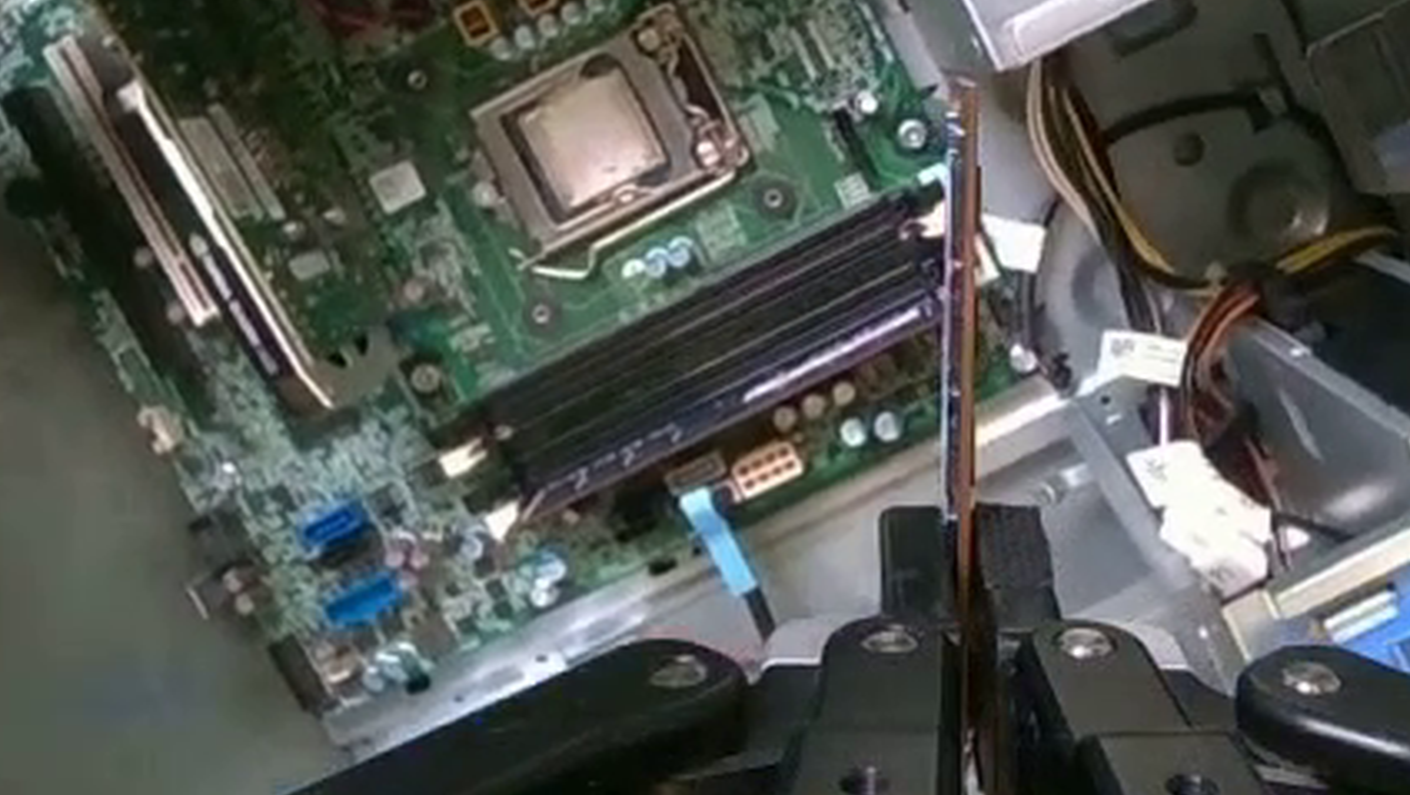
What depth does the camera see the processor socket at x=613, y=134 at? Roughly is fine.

37 cm

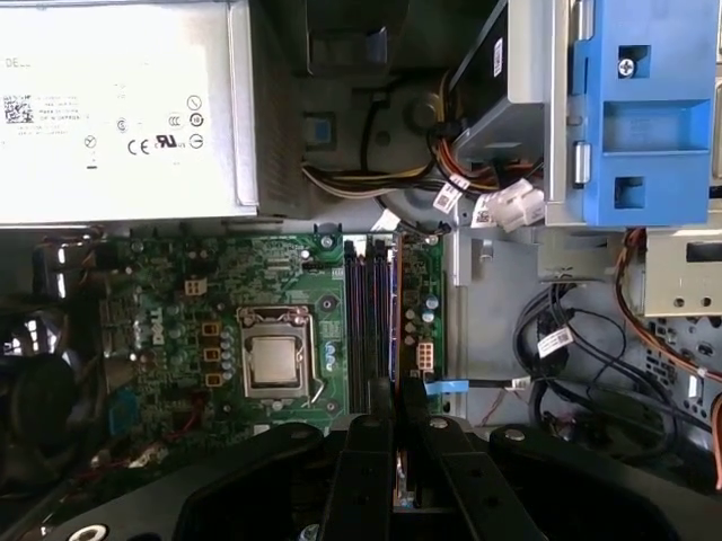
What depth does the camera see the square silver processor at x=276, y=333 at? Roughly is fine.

31 cm

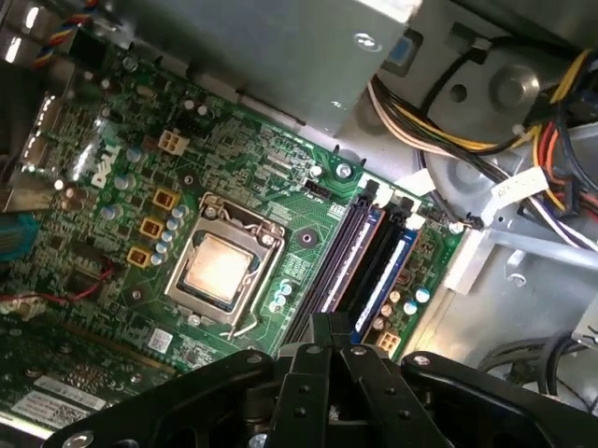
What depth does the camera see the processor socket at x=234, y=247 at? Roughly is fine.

21 cm

